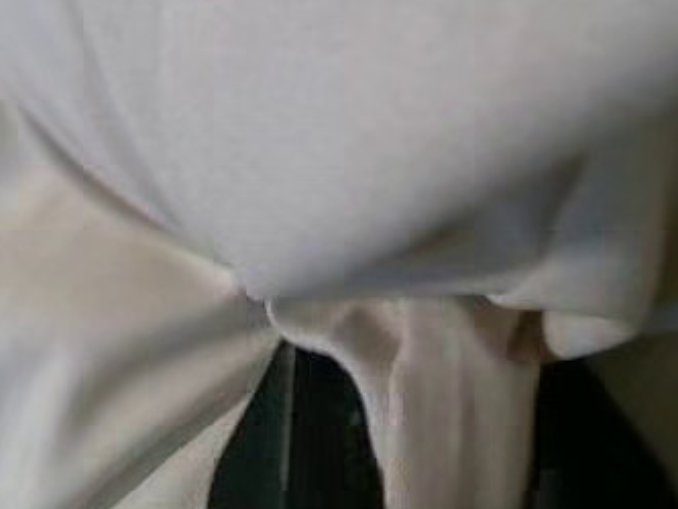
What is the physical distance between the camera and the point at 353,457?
0.07 metres

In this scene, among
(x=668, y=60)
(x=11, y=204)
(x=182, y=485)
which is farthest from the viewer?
(x=11, y=204)

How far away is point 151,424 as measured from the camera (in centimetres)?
11.3

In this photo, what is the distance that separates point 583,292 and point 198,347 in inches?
2.41

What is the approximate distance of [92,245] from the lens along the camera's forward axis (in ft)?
0.38

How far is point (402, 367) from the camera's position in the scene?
0.07m

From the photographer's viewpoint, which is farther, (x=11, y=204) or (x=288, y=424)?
(x=11, y=204)

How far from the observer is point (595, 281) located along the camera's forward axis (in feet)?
0.21

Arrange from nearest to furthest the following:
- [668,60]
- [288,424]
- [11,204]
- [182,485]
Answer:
[668,60] < [288,424] < [182,485] < [11,204]

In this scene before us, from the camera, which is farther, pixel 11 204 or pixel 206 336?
pixel 11 204

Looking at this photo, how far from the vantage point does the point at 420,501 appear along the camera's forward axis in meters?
0.07

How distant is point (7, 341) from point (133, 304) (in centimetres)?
3.1

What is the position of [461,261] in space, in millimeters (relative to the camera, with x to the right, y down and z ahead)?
(10, 0, 71)

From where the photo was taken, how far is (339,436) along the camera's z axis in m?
0.07

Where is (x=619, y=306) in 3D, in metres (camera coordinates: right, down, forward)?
(0.023, 0.004, 0.067)

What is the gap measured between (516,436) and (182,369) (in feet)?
0.18

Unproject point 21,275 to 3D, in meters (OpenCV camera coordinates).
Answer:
(-0.051, 0.003, 0.134)

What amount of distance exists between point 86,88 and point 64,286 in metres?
0.05

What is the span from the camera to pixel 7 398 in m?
0.13

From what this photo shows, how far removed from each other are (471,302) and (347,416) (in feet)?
0.05

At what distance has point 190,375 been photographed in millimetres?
110
